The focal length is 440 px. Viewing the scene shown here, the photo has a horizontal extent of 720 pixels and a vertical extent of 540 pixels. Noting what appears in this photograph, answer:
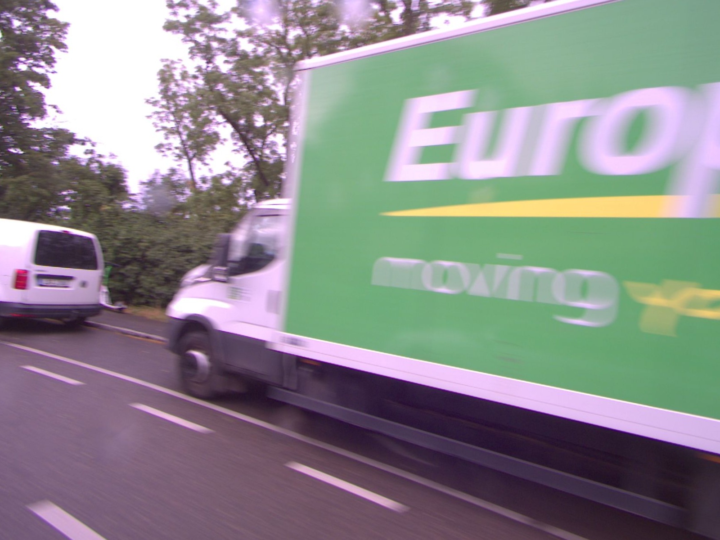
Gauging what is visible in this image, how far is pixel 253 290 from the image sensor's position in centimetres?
462

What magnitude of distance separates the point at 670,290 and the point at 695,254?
8.5 inches

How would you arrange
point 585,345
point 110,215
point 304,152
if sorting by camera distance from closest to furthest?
point 585,345 < point 304,152 < point 110,215

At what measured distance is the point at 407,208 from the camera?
10.9 feet

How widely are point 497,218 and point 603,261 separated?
690 millimetres

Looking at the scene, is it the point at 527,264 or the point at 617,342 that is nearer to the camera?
the point at 617,342

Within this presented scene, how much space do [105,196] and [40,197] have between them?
211 cm

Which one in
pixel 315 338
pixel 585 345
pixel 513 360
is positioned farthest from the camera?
pixel 315 338

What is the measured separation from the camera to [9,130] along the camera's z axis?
51.5 ft

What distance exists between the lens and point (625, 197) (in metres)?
2.54

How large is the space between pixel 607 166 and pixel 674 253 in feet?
1.99

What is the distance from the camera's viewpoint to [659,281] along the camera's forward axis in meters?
2.41

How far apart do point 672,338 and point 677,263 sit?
0.40 meters

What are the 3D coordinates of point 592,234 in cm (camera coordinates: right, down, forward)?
(139, -20, 262)

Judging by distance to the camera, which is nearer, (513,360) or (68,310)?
(513,360)

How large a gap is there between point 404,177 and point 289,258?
1.27 meters

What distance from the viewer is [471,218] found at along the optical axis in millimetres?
3026

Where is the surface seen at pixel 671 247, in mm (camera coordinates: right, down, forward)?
(1711, -120, 2385)

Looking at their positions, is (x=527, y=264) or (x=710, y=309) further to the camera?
(x=527, y=264)

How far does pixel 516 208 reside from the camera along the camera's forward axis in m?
2.89

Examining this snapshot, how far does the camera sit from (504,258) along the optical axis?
113 inches

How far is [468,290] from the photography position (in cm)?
299

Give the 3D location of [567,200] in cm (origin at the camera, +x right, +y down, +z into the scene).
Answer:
(127, -41, 269)
